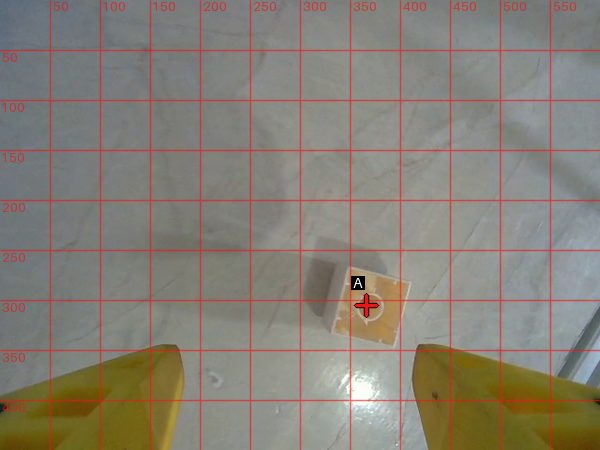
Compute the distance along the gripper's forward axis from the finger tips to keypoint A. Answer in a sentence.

Keypoint A lies ahead of the gripper tips, along the gripper axis, by 2.6 in.

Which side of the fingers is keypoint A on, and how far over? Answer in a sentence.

The TCP must translate sideways to align with keypoint A, by 1.3 in right.

